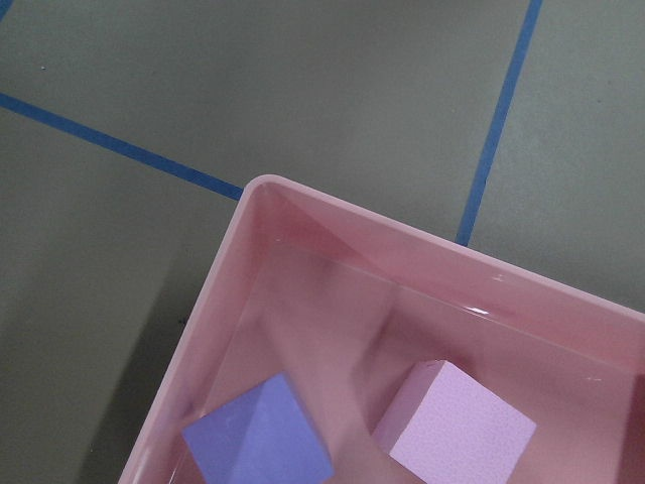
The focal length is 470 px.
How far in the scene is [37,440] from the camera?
304 millimetres

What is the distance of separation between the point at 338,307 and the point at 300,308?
26 mm

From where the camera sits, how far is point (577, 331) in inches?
11.71

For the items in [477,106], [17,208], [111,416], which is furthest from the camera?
[477,106]

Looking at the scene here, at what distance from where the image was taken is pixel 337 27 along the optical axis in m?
0.382

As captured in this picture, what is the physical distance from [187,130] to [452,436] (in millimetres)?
277

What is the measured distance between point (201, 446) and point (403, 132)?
261 millimetres

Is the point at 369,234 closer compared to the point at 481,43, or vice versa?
the point at 369,234

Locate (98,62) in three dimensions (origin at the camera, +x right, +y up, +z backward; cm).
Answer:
(-17.5, 14.2, -36.4)

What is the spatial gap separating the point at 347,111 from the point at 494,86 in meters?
0.123

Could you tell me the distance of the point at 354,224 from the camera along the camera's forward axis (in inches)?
10.18

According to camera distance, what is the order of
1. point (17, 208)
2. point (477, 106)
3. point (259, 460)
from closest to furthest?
point (259, 460) → point (17, 208) → point (477, 106)

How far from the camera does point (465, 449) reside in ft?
0.835

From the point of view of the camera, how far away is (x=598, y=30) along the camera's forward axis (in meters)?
0.396

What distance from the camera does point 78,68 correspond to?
1.188ft

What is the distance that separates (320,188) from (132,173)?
140mm

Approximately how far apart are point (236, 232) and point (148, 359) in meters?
0.138

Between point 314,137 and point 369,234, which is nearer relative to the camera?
point 369,234

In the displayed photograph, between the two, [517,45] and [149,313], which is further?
[517,45]

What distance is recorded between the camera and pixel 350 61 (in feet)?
1.234

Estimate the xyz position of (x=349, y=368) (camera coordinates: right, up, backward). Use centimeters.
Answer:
(1.8, -8.6, -32.2)

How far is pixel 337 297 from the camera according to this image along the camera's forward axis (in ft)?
1.088

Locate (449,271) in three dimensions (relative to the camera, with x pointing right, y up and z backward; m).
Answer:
(0.075, -0.016, -0.276)
